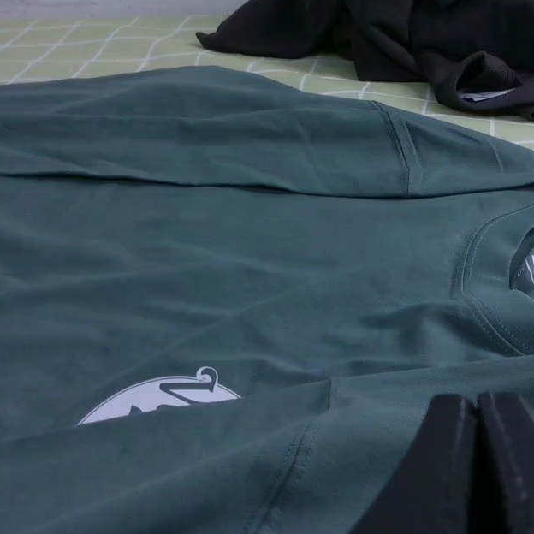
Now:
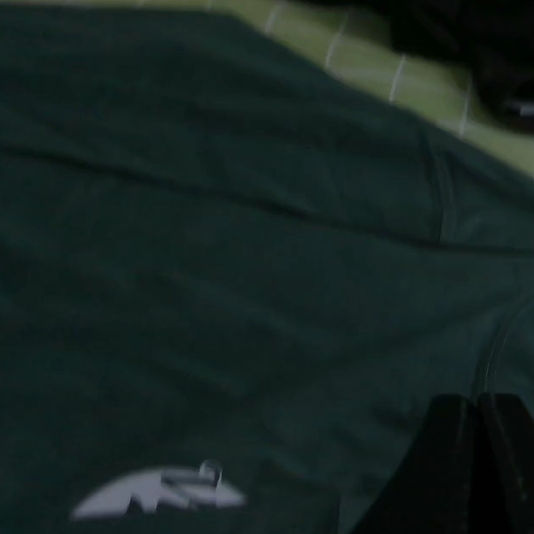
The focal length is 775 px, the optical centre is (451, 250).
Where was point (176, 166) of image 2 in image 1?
[168, 169]
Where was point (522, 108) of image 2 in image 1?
[474, 96]
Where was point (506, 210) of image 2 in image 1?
[467, 164]
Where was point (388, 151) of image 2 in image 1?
[356, 134]
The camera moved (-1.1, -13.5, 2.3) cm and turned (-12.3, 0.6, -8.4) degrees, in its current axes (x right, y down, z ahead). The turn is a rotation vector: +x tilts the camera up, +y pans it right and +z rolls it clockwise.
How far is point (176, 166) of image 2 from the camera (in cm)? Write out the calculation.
In image 1: (168, 169)
Lens distortion: small
Corrected for the turn = (168, 169) rotated by (12.3, -0.6, 8.4) degrees = (172, -50)
Parallax in y = -50 − 166 = -216 px
Pixels from centre = -50 − 250 = -300 px
Depth = (focal length × move down − pixels from centre × move ahead) ÷ parallax = (775 × (-13.5) − (-300) × 2.3) ÷ (-216) = (-10462.5 − (-690)) ÷ (-216) = -9772.5 ÷ (-216) = 45.2 cm
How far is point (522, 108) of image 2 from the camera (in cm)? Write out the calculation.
In image 1: (474, 96)
Lens distortion: small
Corrected for the turn = (474, 96) rotated by (12.3, -0.6, 8.4) degrees = (504, -82)
Parallax in y = -82 − 108 = -190 px
Pixels from centre = -82 − 250 = -332 px
Depth = (focal length × move down − pixels from centre × move ahead) ÷ parallax = (775 × (-13.5) − (-332) × 2.3) ÷ (-190) = (-10462.5 − (-763.6)) ÷ (-190) = -9698.9 ÷ (-190) = 51.0 cm
